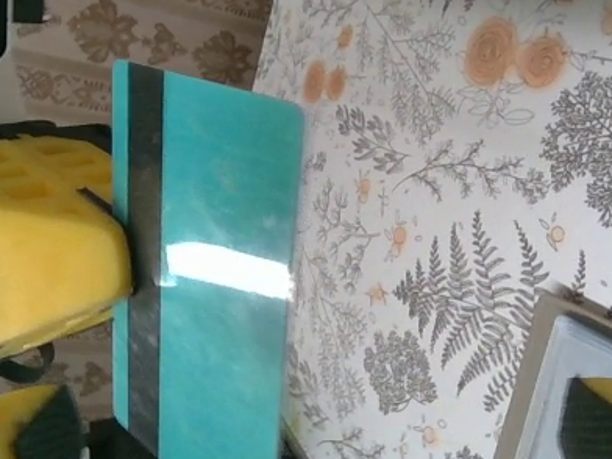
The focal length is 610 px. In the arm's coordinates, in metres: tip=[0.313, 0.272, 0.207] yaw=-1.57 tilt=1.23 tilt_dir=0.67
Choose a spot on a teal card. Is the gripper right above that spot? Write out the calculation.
Teal card: pixel (211, 272)
Spot straight below the gripper: right of the picture
Offset right in the picture ~ -0.013 m
Offset up in the picture ~ 0.023 m
Picture right, in the arm's axes = (cos(yaw), sin(yaw)) = (cos(-1.57), sin(-1.57)) = (0.001, -1.000)
Picture up, in the arm's axes = (-sin(yaw), cos(yaw)) = (1.000, 0.001)
Move = offset right * picture right + offset up * picture up = -0.013 * (0.001, -1.000) + 0.023 * (1.000, 0.001) = (0.023, 0.013) m
Target = tip + move = (0.313, 0.272) + (0.023, 0.013) = (0.336, 0.285) m
Length of the move = sqrt(0.023**2 + 0.013**2) = 0.026 m
Lined up (within 0.02 m)? 0.026 >= 0.02, so no
